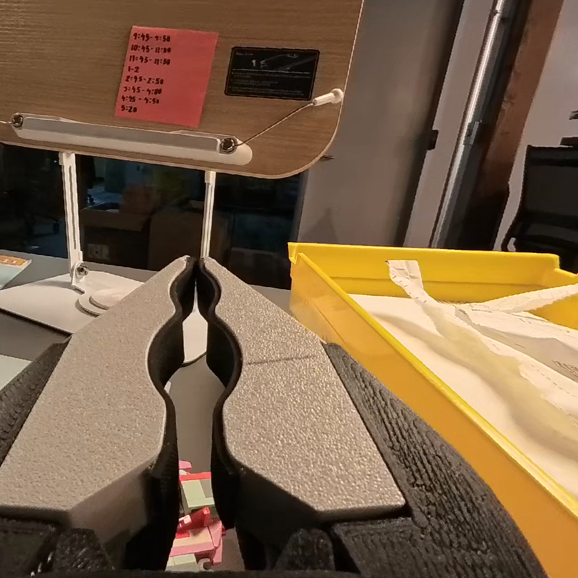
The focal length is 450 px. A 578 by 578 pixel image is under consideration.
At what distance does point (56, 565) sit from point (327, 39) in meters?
0.39

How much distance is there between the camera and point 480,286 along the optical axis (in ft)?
1.28

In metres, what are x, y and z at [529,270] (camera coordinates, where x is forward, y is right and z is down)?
(0.395, 0.178, -0.013)

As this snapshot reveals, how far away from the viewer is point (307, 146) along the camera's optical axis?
0.36 meters

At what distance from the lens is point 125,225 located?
2836mm

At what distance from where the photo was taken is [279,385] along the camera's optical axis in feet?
0.28

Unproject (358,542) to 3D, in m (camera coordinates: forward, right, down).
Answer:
(0.063, 0.008, 0.034)

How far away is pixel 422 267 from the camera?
0.37 m

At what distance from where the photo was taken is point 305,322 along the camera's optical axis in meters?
0.31

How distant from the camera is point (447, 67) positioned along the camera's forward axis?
3.89 meters

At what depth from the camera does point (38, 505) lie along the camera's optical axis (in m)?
0.06

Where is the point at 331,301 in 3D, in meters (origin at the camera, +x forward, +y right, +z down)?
(0.248, 0.019, 0.007)

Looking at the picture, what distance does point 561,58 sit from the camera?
4428 mm
